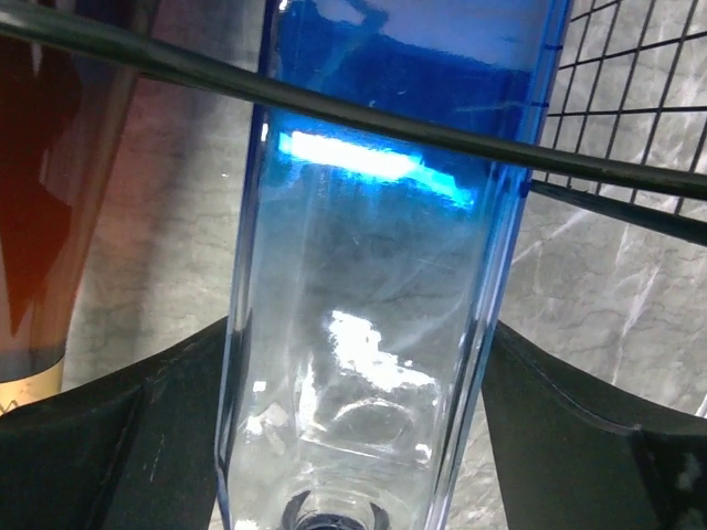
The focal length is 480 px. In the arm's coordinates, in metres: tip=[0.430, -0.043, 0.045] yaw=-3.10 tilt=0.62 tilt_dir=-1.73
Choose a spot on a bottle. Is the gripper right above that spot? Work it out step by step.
Bottle: pixel (381, 215)
Going straight down, the gripper lands at: (360, 322)
Offset right in the image ≈ 0.002 m
Offset up in the image ≈ 0.039 m
Image right, in the arm's axes = (cos(yaw), sin(yaw)) = (cos(-3.10), sin(-3.10)) = (-0.999, -0.042)
Image up, in the arm's axes = (-sin(yaw), cos(yaw)) = (0.042, -0.999)
Move = offset right * image right + offset up * image up = 0.002 * (-0.999, -0.042) + 0.039 * (0.042, -0.999) = (0.000, -0.039) m
New position = tip + move = (0.430, -0.043) + (0.000, -0.039) = (0.430, -0.082) m
Length of the move = sqrt(0.000^2 + (-0.039)^2) = 0.039 m
Lined up (within 0.02 m)? 0.039 >= 0.02, so no
